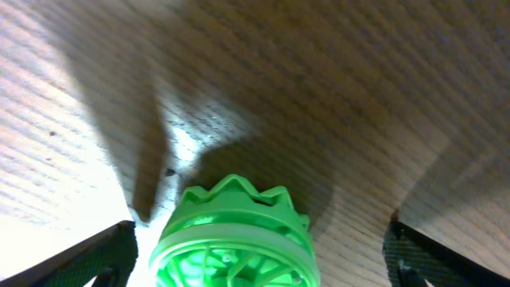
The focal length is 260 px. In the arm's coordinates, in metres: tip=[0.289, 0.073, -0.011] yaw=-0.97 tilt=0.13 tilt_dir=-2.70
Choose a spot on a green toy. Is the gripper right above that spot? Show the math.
Green toy: pixel (233, 238)
Spot straight below the gripper: (254, 235)
Gap right in the picture ≈ -0.005 m
Gap up in the picture ≈ 0.021 m
Picture right, in the arm's axes = (cos(yaw), sin(yaw)) = (cos(-0.97), sin(-0.97)) = (0.565, -0.825)
Picture up, in the arm's axes = (-sin(yaw), cos(yaw)) = (0.825, 0.565)
Move = gap right · picture right + gap up · picture up = -0.005 · (0.565, -0.825) + 0.021 · (0.825, 0.565) = (0.015, 0.016) m
Goal = tip + move = (0.289, 0.073) + (0.015, 0.016) = (0.304, 0.089) m
Distance to move = √(0.015² + 0.016²) = 0.022 m
Lined up (within 0.02 m)? 0.022 ≥ 0.02, so no
